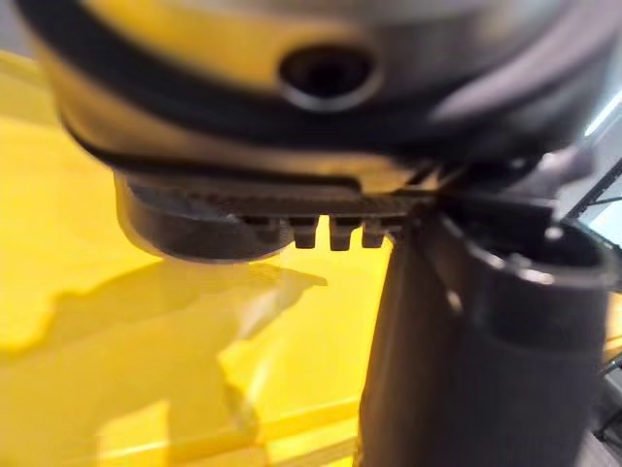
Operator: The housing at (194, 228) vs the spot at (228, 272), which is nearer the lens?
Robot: The housing at (194, 228).
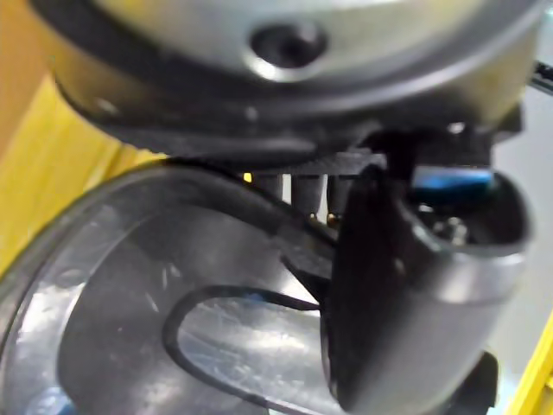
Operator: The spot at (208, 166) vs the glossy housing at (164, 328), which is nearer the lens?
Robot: The spot at (208, 166).
